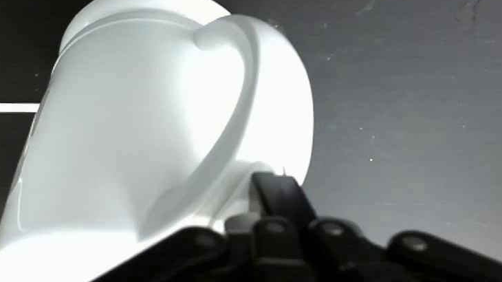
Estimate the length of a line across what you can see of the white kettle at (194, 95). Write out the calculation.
True span ≈ 13.5 cm
Edge pixels: (13, 181), (294, 49)
Span in the image = √((294 − 13)² + (181 − 49)²) = 310 px
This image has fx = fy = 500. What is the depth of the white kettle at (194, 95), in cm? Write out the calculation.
Depth = focal length × true span / span in the image = 500 × 13.5 / 310 = 21.8 cm
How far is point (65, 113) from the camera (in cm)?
23.5
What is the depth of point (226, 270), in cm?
12.1
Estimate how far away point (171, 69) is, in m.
0.243
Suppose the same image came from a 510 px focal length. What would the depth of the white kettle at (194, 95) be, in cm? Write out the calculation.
Depth = focal length × true span / span in the image = 510 × 13.5 / 310 = 22.2 cm
